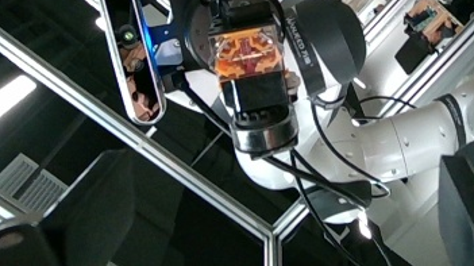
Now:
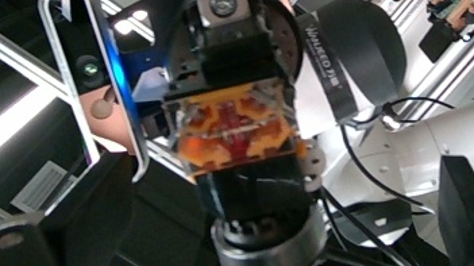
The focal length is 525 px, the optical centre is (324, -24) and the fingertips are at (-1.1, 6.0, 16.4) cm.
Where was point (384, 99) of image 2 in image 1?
[348, 79]
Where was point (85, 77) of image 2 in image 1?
[125, 41]
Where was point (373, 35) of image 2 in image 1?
[340, 27]
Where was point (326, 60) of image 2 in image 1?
[301, 43]
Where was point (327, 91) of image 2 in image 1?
[301, 68]
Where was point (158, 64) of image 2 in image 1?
[176, 35]
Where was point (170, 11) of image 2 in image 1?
out of view
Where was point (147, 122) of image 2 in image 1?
[165, 79]
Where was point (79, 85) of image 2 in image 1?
[120, 47]
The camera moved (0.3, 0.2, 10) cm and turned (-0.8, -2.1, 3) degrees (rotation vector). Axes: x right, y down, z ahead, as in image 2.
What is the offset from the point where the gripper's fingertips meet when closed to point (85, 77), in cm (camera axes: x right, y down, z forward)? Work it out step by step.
In image 1: (125, 41)
Lens distortion: small
Without the rotation = (125, 41) rotated by (0.8, 2.1, -3) degrees = (150, 42)
Shift in x = 150 - 85 = 65 px
Pixels from centre = 150 - 324 = -174 px
Depth = (focal length * move right - pixels from centre * move ahead) / shift = (525 * 0.3 - (-174) * 10) / 65 = (157.5 - (-1740)) / 65 = 1897.5 / 65 = 29.2 cm
Right of the camera = (x - centre x) * depth / focal length = (85 - 324) * 29.2 / 525 = -13.3 cm
Down from the camera = (y - centre y) * depth / focal length = (77 - (-24)) * 29.2 / 525 = 5.6 cm
Offset = (right, down, depth) - fingertips = (-13.3, 5.6, 29.2) - (-1.1, 6.0, 16.4) = (-12.2, -0.4, 12.8) cm
Would closing now pinch that exact spot? no
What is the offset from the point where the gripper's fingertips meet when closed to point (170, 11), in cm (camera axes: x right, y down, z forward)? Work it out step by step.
In image 1: out of view, so can't triangulate
Depth by eye ≈ 28.8 cm
Right of the camera = (x - centre x) * depth / focal length = (170 - 324) * 28.8 / 525 = -8.4 cm
Down from the camera = (y - centre y) * depth / focal length = (11 - (-24)) * 28.8 / 525 = 1.9 cm
Offset = (right, down, depth) - fingertips = (-8.4, 1.9, 28.8) - (-1.1, 6.0, 16.4) = (-7.3, -4.1, 12.4) cm
Would closing now pinch that exact spot? no
